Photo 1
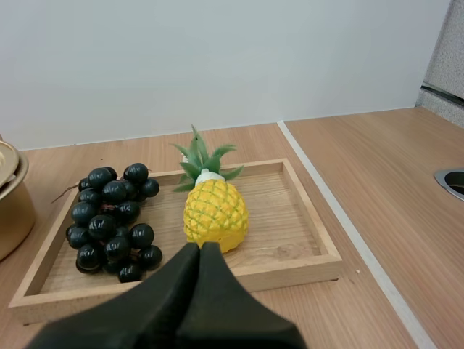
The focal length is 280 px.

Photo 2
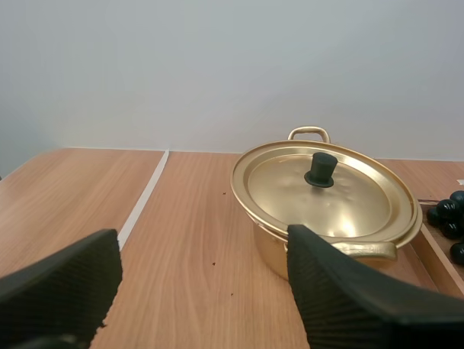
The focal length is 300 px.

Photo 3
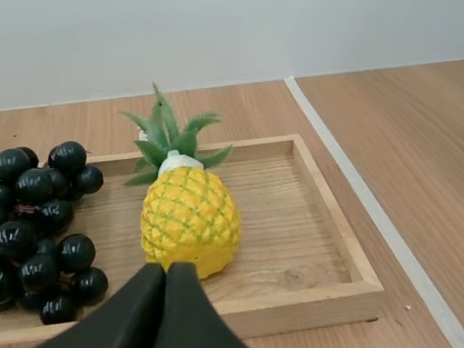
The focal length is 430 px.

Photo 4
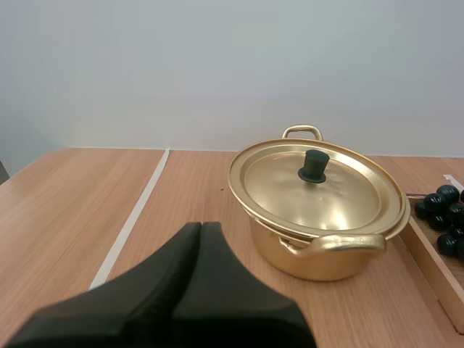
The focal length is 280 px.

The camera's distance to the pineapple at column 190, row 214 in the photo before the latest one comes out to nine inches.
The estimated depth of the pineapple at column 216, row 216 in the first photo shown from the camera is nine inches.
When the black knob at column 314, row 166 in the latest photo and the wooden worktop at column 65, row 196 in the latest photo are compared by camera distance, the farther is the wooden worktop.
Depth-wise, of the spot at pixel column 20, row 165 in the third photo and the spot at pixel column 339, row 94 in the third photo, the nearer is the spot at pixel column 20, row 165 in the third photo.
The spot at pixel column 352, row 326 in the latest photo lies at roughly nine inches from the camera.
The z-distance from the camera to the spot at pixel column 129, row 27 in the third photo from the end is sixteen inches.
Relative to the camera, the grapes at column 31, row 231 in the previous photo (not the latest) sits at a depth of nine inches.
